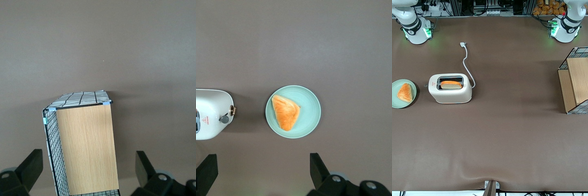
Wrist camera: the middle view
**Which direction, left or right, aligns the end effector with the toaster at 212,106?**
For the toaster at 212,106, it's left.

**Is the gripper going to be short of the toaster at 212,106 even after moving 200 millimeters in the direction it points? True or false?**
true

